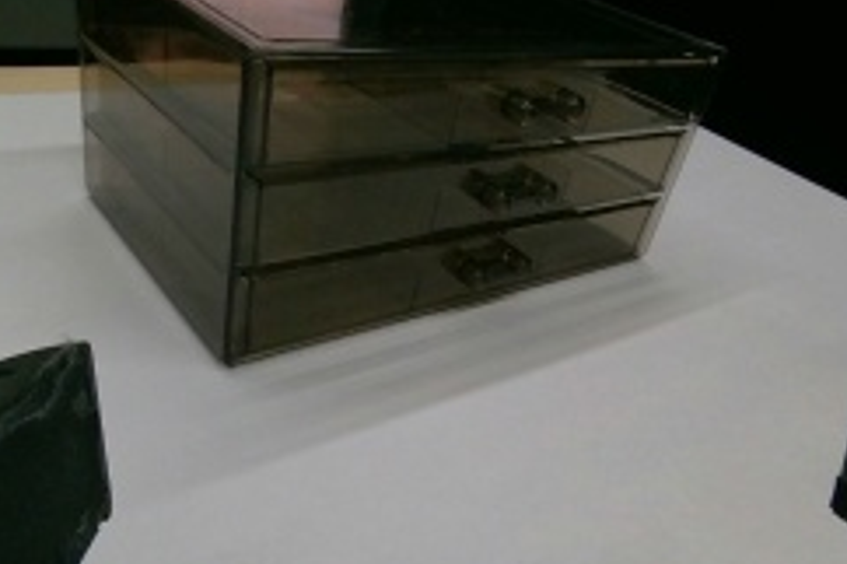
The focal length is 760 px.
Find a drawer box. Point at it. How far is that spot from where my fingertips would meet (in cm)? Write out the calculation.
Where the fingertips would meet: pixel (488, 415), depth: about 11.4 cm
Drawer box: pixel (383, 138), depth: about 24.1 cm
Forward = object depth - fingertip depth = 24.1 - 11.4 = 12.7 cm
Right of the fingertips: about -2.2 cm
Down from the fingertips: about -7.9 cm
Distance = sqrt(forward^2 + right^2 + down^2) = sqrt(12.7^2 + (-2.2)^2 + (-7.9)^2) = 15.1 cm
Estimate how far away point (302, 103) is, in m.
0.216
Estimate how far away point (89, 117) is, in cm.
30.5
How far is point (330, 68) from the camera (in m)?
0.215
